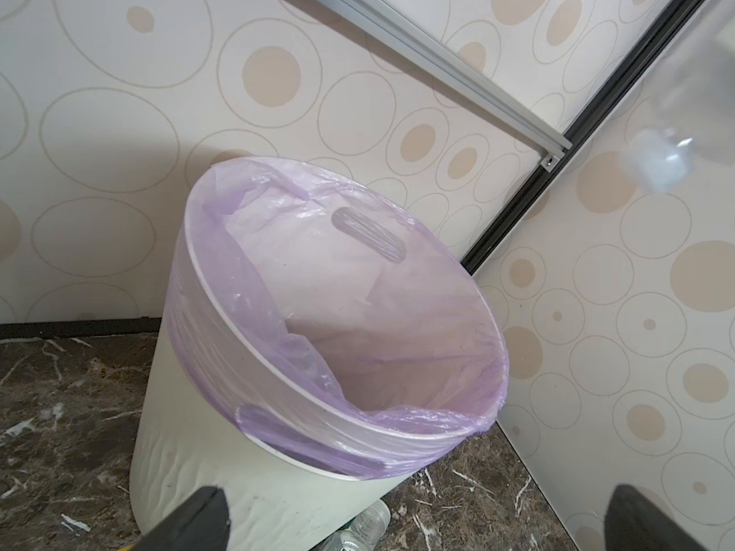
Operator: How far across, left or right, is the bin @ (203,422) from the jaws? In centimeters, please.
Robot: Left 12.2 cm.
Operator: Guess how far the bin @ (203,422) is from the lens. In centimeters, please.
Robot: 22.6 cm.
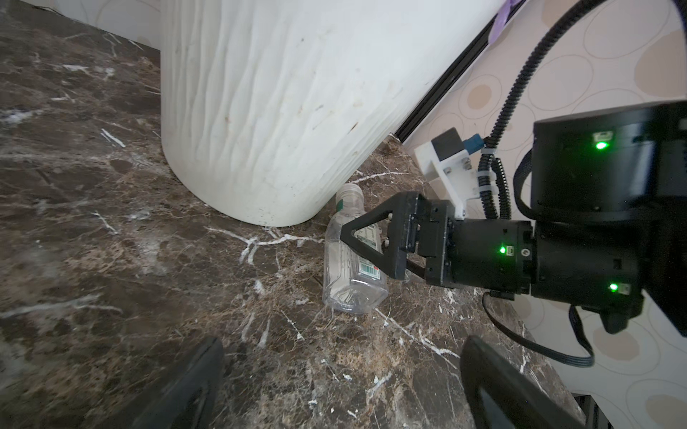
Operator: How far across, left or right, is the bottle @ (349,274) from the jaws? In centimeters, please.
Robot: Right 1.1 cm.
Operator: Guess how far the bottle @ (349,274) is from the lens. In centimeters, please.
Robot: 23.7 cm.
